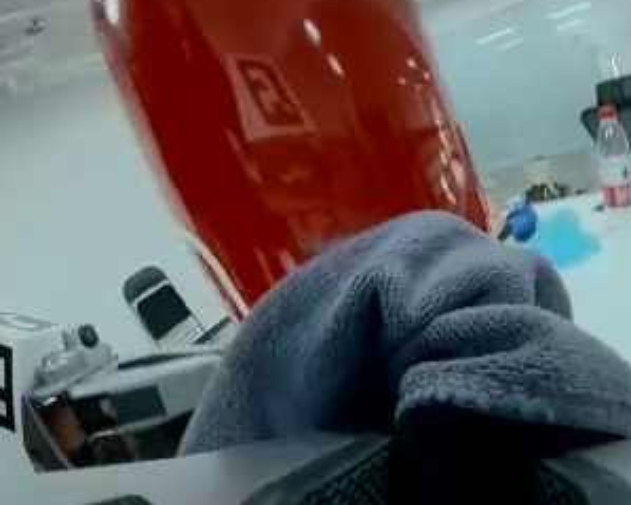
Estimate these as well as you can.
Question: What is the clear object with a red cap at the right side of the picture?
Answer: It is a plastic drink bottle.

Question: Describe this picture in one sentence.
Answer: A crumpled grey cloth is close to the camera in front of a large shiny red object, with a plastic bottle and a blue item on a white surface in the background.

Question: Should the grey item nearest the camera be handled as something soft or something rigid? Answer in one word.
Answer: Soft

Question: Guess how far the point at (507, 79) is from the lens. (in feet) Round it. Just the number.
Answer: 12

